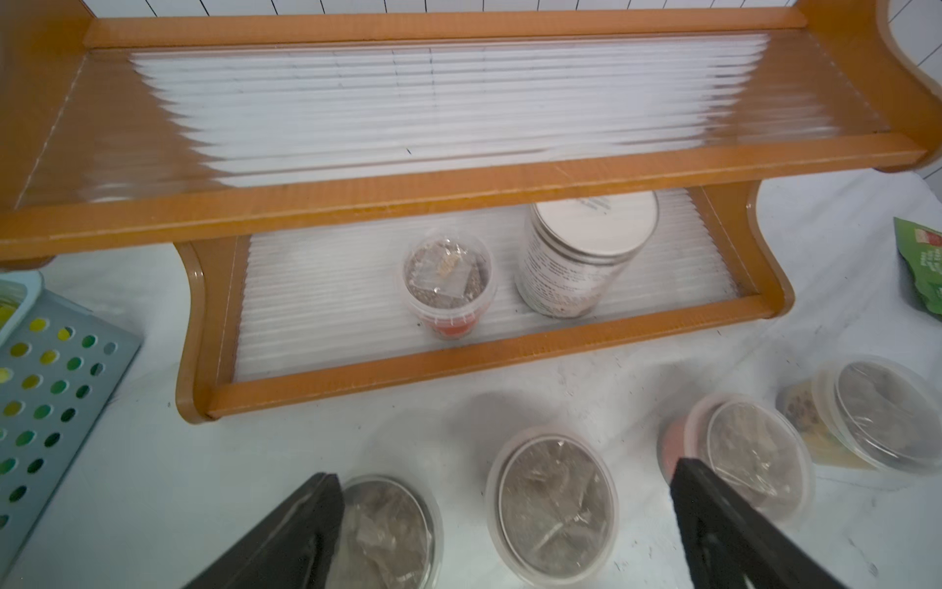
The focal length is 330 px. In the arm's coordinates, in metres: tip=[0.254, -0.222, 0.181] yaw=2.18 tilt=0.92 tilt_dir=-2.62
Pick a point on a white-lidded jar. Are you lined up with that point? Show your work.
White-lidded jar: pixel (584, 236)
Going straight down, the gripper lands at: (458, 471)
Gap right in the picture ≈ 0.067 m
Gap up in the picture ≈ 0.121 m
Picture right, in the arm's axes = (cos(yaw), sin(yaw)) = (cos(2.18), sin(2.18)) = (-0.572, 0.820)
Picture up, in the arm's axes = (-sin(yaw), cos(yaw)) = (-0.820, -0.572)
Move = gap right × picture right + gap up × picture up = 0.067 × (-0.572, 0.820) + 0.121 × (-0.820, -0.572) = (-0.138, -0.014) m
Goal = tip + move = (0.254, -0.222) + (-0.138, -0.014) = (0.116, -0.236) m
Length of the move = √((-0.138)² + (-0.014)²) = 0.139 m
Lined up (within 0.02 m)? 0.139 ≥ 0.02, so no
